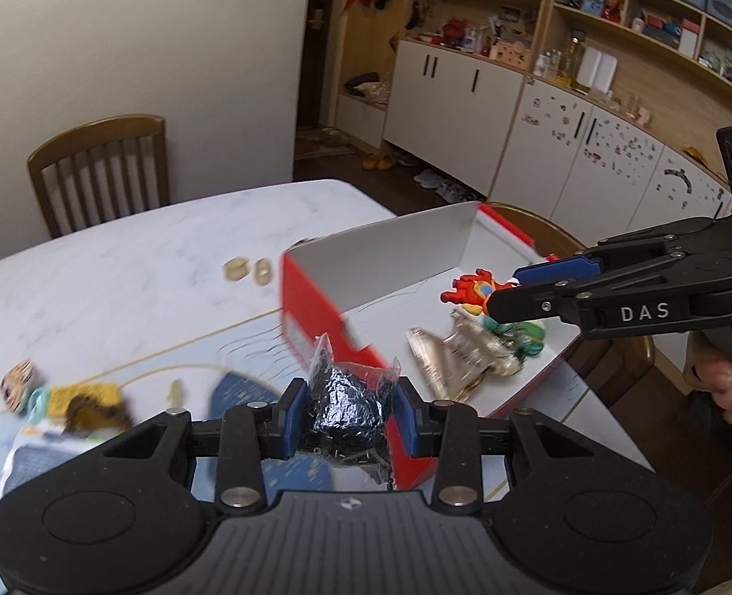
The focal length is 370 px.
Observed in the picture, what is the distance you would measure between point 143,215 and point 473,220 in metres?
0.50

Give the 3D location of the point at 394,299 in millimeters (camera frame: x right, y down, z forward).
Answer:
(34, 3, 456)

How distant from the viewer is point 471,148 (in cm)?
206.5

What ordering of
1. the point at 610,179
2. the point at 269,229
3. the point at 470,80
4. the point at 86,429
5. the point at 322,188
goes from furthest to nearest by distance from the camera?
1. the point at 470,80
2. the point at 610,179
3. the point at 322,188
4. the point at 269,229
5. the point at 86,429

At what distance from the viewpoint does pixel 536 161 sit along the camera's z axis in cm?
176.1

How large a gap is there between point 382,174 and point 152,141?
1.89 m

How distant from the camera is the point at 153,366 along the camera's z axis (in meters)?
0.33

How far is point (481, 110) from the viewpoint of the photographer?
6.212 ft

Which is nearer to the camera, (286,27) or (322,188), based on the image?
(322,188)

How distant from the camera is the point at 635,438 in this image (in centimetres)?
120.6

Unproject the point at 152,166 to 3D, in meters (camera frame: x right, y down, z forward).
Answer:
(-0.674, -0.420, 0.988)

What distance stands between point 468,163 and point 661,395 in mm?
1739

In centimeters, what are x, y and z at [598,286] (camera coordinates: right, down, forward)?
(9.7, -0.4, 13.3)

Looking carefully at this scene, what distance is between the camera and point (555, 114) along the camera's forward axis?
1561 millimetres

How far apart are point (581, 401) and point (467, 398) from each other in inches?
6.31

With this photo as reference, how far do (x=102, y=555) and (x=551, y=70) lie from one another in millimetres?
2243

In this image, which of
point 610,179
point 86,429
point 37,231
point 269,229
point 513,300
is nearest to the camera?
point 513,300

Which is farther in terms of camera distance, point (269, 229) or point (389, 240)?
point (269, 229)

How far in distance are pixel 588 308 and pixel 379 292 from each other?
12.87 inches

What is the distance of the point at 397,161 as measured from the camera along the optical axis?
2.70 meters

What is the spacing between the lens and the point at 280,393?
1.106ft

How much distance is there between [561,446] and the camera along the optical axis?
0.08 m

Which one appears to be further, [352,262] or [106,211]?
[106,211]
